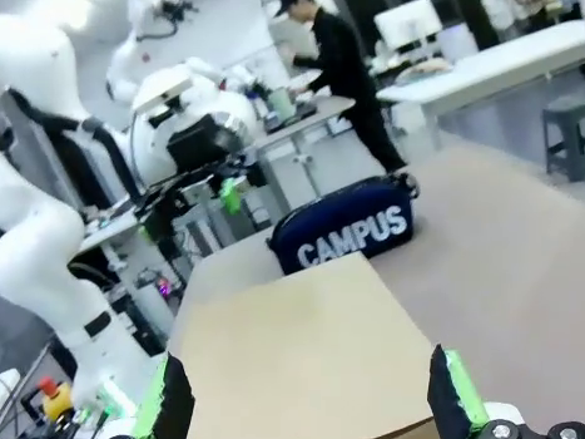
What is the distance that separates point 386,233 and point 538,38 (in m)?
1.78

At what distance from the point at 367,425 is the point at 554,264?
309 millimetres

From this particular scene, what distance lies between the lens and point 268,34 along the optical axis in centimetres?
549.2

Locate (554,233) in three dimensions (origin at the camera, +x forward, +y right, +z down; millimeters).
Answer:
(473, 306, 16)

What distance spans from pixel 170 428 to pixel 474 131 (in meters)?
4.17

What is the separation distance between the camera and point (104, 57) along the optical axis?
5191mm

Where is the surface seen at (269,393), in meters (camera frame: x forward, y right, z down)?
(0.291, -0.015, 0.116)

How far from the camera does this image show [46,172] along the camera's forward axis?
479.9cm

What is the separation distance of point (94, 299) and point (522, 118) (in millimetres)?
3856

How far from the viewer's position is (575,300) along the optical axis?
36.2 centimetres

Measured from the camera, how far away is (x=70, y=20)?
369.4 centimetres

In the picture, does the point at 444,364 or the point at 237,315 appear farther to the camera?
the point at 237,315

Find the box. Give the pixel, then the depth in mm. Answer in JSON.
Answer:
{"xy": [301, 380], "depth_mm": 293}

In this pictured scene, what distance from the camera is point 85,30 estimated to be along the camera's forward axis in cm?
423.6

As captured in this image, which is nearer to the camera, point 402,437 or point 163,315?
point 402,437

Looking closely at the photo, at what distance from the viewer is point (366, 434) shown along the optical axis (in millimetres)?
227

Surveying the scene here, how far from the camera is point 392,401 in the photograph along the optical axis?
24.5 cm

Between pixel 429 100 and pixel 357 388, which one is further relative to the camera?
pixel 429 100
